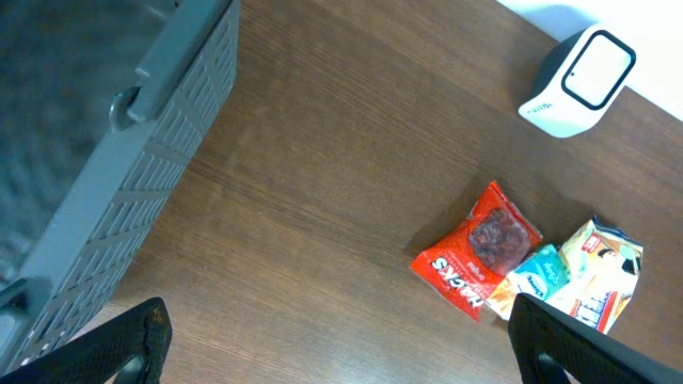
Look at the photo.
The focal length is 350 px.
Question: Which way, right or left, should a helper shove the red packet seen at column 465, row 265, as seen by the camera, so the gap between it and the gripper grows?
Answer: Right.

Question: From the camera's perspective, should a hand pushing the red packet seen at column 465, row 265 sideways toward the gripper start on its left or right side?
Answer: Right.

